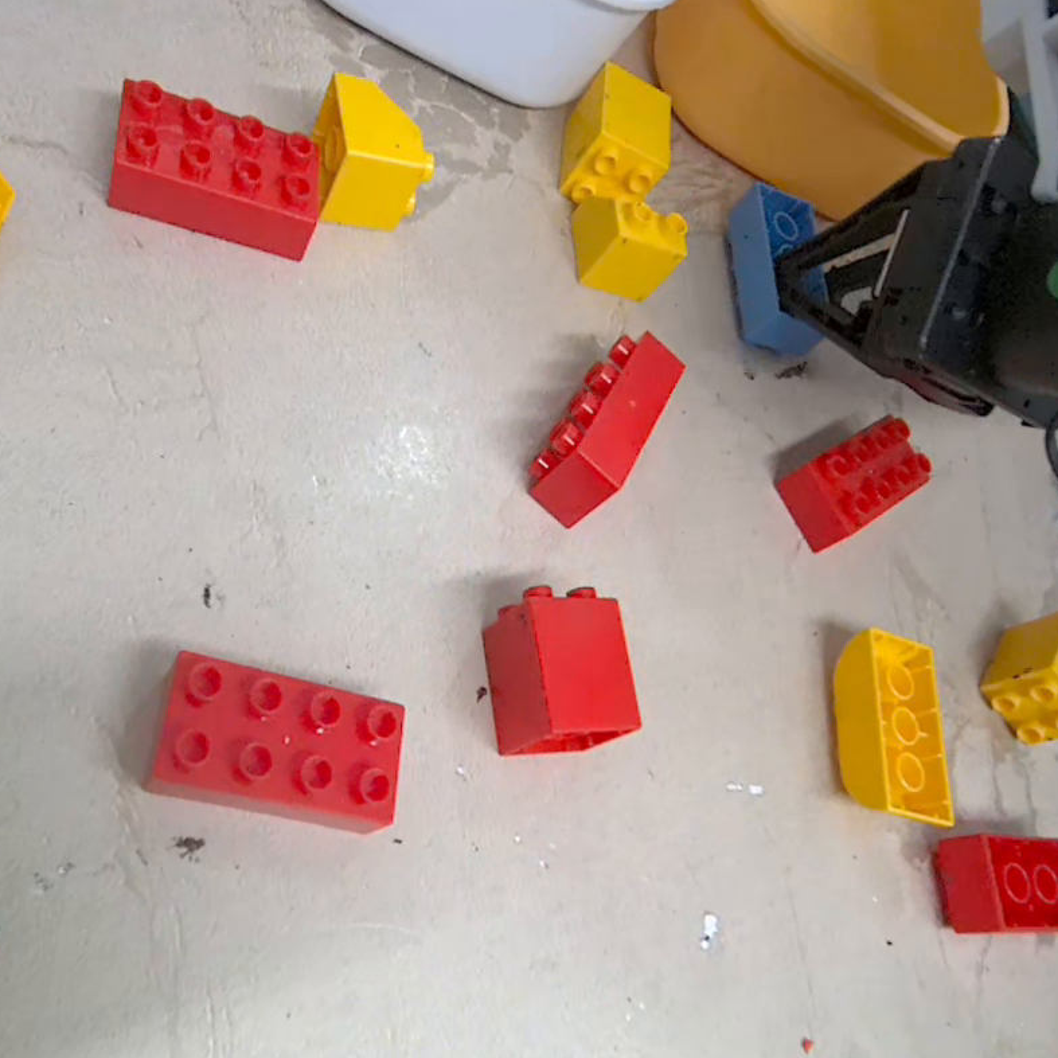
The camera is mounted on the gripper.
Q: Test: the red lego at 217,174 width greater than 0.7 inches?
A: yes
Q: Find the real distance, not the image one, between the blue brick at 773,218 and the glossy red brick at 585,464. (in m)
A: Approximately 0.177 meters.
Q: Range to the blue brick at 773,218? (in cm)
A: 38.7 centimeters from the camera.
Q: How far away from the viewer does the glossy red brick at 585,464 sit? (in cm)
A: Looks like 29.3 centimeters.
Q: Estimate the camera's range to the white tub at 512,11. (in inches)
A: The camera is 12.9 inches from the white tub at 512,11.
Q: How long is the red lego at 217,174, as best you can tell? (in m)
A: It comes to about 0.063 meters.
